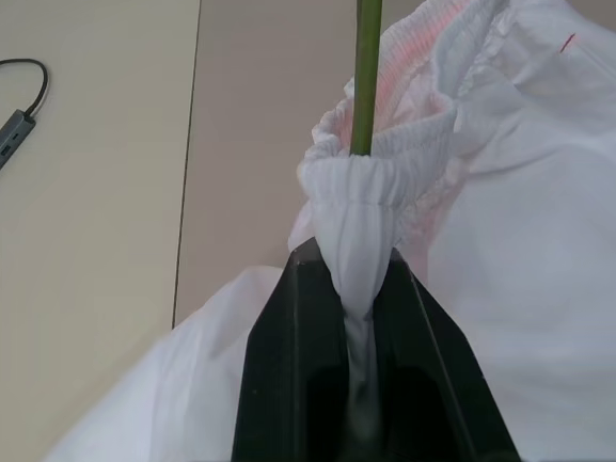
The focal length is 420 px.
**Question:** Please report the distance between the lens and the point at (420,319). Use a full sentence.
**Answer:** The camera sees the point at (420,319) at a depth of 6.4 cm.

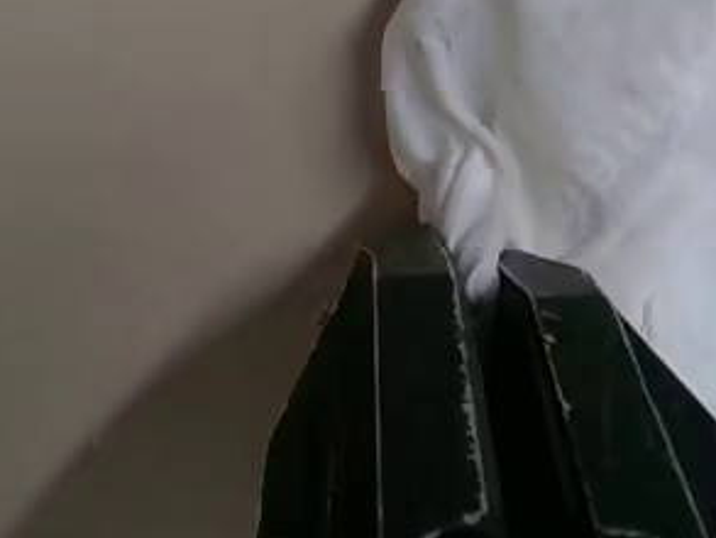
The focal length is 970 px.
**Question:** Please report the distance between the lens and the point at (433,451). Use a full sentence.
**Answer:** The camera sees the point at (433,451) at a depth of 6.4 cm.

